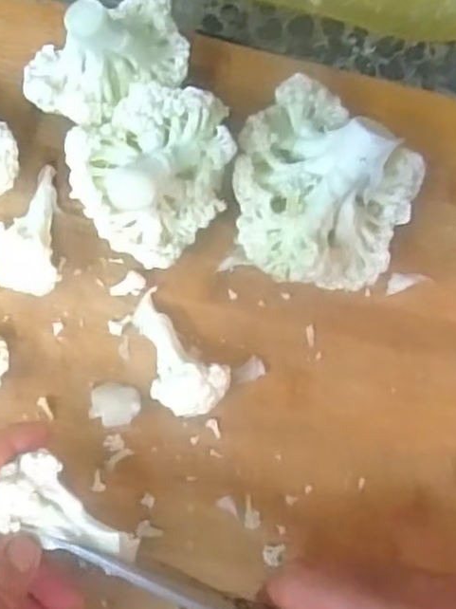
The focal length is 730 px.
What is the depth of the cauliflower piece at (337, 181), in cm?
33.9
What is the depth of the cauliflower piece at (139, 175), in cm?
34.3
